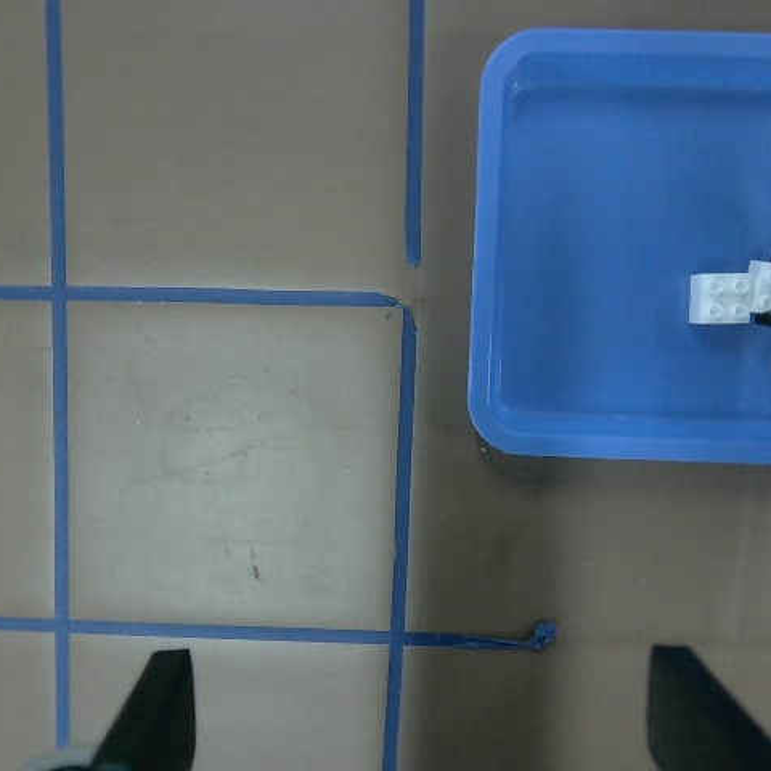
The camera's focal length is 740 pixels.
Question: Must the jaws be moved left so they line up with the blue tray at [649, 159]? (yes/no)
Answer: No.

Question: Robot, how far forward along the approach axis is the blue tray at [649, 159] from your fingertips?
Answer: Approximately 13.8 inches.

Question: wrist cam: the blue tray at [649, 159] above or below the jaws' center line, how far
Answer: Up 6.8 inches.

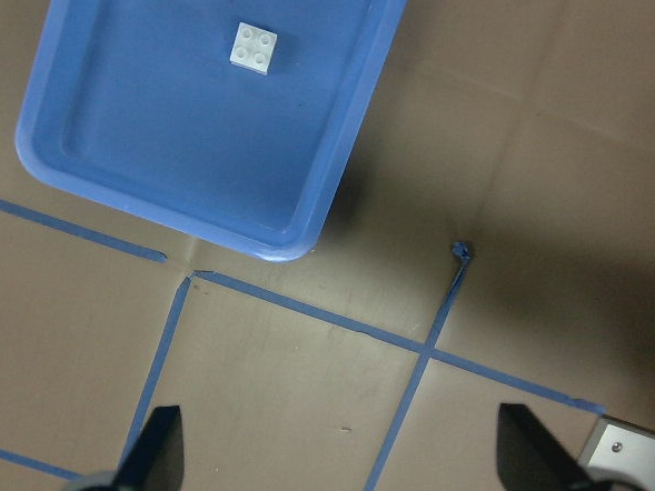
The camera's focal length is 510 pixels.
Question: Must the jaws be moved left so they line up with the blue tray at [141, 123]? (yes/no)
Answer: Yes.

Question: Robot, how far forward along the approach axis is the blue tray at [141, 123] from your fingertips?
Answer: Approximately 12.6 inches.

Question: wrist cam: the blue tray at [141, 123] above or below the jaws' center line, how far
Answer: Up 4.6 inches.

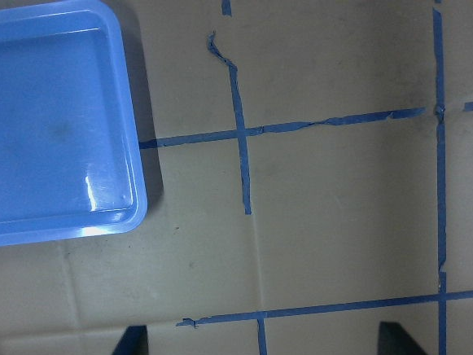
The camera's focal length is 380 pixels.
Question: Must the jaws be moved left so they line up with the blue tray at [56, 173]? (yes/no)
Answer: Yes.

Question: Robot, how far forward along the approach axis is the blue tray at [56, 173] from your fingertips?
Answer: Approximately 12.4 inches.

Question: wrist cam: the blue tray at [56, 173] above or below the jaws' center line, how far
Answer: Up 2.2 inches.

